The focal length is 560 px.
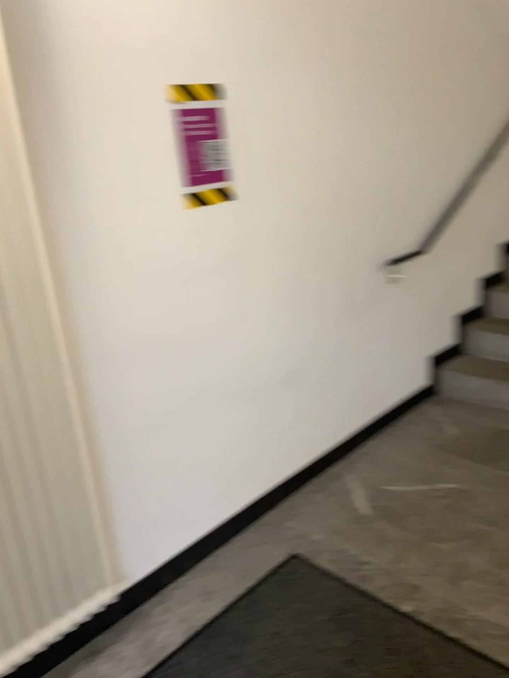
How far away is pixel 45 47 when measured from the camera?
4.64ft

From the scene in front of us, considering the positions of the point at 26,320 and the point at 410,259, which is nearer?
the point at 26,320

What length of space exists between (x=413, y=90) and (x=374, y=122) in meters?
0.36

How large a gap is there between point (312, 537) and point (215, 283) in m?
1.04

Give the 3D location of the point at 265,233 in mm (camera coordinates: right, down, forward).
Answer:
(44, -365, 2074)

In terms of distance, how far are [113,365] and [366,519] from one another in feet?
3.93

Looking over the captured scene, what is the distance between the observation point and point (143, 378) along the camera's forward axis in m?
1.79

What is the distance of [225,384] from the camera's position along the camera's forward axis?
2.05m

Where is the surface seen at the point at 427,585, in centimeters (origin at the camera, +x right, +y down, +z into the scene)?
(57, 84, 186)

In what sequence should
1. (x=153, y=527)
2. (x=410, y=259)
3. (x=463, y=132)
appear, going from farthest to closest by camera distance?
(x=463, y=132) → (x=410, y=259) → (x=153, y=527)

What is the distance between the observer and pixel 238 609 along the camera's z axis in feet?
5.96

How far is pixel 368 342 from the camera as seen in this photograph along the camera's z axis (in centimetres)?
266

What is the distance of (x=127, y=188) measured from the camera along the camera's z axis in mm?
1646

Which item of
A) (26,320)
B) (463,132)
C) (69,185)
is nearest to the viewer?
(26,320)

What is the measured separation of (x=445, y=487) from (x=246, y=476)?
2.82 ft

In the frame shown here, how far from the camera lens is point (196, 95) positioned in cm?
176

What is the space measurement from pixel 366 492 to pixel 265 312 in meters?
0.91

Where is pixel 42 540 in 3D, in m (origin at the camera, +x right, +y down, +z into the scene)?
(-0.58, 0.58, 1.54)

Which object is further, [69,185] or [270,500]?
[270,500]

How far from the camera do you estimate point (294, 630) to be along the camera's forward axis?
1720 millimetres

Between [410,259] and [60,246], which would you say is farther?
[410,259]

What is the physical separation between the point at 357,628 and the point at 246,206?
1.42m

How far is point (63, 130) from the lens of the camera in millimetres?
1479
